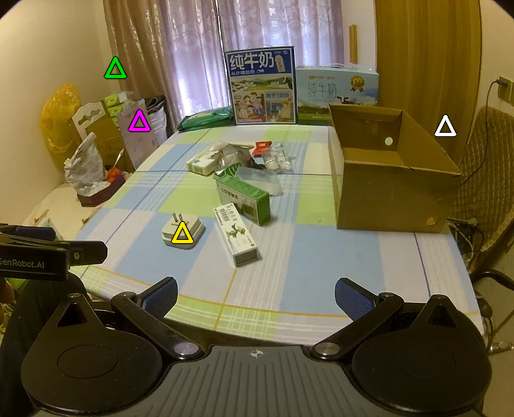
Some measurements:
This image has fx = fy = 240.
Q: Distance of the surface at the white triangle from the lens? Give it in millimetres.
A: From where the picture was taken, the surface at the white triangle is about 723 millimetres away.
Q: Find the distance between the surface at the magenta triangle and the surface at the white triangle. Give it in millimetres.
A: The distance separating the surface at the magenta triangle and the surface at the white triangle is roughly 1706 millimetres.
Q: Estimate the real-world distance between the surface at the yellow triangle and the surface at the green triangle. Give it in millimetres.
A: From the surface at the yellow triangle to the surface at the green triangle it is 2076 millimetres.
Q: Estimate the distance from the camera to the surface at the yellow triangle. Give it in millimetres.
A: The surface at the yellow triangle sits 391 millimetres from the camera.
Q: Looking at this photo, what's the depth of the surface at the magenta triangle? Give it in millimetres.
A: From the viewpoint of this photo, the surface at the magenta triangle is 1348 millimetres away.
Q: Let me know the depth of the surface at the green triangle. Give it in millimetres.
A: The depth of the surface at the green triangle is 1509 millimetres.
